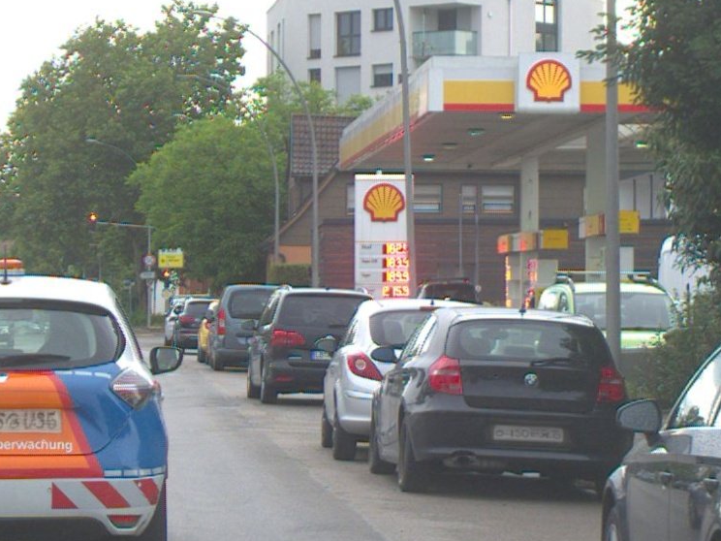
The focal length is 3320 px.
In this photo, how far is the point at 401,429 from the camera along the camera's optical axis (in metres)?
27.6

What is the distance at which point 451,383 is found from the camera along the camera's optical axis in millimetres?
24343

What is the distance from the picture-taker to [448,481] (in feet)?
81.2

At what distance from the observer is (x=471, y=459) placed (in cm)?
2475

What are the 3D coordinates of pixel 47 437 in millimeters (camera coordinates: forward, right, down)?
(16316, -1543, 817)

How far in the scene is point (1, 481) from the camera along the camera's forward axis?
1620 cm

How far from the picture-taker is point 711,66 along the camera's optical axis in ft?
83.3

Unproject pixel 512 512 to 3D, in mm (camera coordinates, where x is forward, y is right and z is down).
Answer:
(22397, 1018, 1611)

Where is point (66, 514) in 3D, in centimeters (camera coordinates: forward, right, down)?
(1602, -142, 117)

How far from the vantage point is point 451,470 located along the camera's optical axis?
24.7 m

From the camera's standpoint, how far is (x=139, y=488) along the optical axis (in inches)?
641

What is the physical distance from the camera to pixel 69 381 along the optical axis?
53.5 ft
